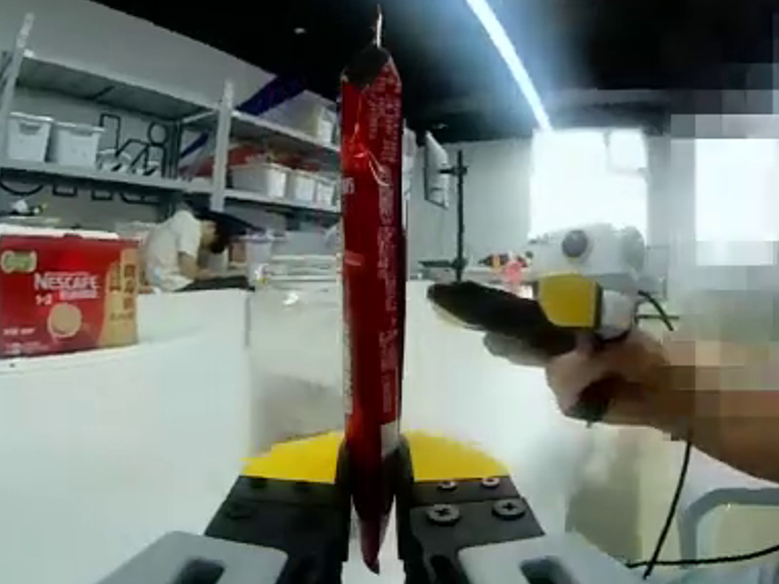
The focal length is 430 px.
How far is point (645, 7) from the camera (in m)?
2.46
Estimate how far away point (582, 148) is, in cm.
494.3
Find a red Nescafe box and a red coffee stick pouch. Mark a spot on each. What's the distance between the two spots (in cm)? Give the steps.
Red Nescafe box: pixel (64, 288), depth ≈ 48.3 cm
Red coffee stick pouch: pixel (372, 84), depth ≈ 8.5 cm
Offset in the image plane ≈ 46.5 cm
Depth offset = 48.3 − 8.5 = 39.8 cm
Straight-line distance = √(offset in the image plane² + depth offset²) = √(46.5² + 39.8²) = 61.2 cm
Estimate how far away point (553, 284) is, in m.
0.19
